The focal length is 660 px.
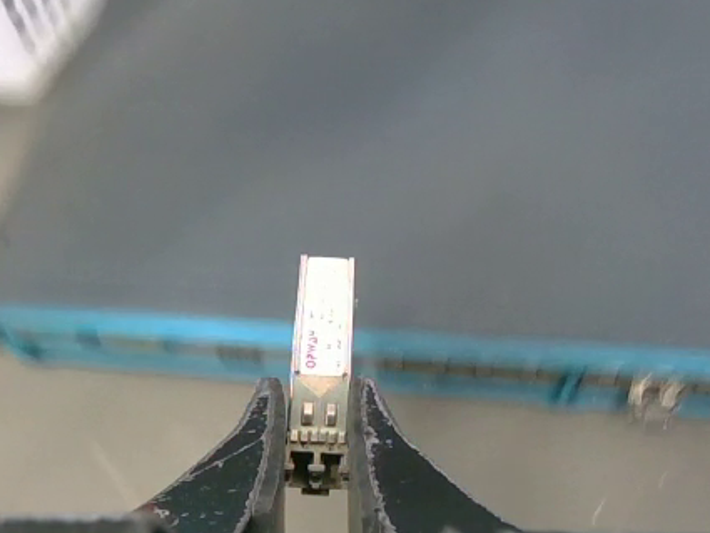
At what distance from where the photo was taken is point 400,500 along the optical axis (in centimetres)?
7.9

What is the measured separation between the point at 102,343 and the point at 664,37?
0.764 ft

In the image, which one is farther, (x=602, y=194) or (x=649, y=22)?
(x=649, y=22)

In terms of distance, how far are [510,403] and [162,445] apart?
0.127m

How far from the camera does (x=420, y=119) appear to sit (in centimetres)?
24.5

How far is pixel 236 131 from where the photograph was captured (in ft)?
0.835

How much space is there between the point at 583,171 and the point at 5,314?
0.674ft

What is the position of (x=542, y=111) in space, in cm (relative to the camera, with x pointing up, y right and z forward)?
(5.5, 6.7, 23.8)

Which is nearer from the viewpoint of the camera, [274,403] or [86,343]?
[274,403]

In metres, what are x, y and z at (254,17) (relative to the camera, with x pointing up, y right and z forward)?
(0.107, -0.043, 0.287)

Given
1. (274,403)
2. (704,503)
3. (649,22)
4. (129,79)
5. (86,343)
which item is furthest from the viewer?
(129,79)

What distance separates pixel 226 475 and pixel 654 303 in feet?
0.500

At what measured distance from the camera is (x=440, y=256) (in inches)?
8.42

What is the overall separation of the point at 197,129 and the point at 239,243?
0.192ft

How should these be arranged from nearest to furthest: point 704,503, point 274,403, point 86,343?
point 274,403 < point 704,503 < point 86,343

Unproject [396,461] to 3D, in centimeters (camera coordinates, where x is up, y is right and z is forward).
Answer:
(-2.8, 0.6, 9.4)

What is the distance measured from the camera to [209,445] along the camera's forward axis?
0.234 metres

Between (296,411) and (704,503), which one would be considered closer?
(296,411)

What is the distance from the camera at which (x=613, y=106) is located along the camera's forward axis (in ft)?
0.771

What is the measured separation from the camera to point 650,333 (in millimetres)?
191

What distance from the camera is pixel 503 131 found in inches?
9.31

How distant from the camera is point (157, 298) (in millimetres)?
220

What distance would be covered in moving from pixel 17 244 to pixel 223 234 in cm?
8.0
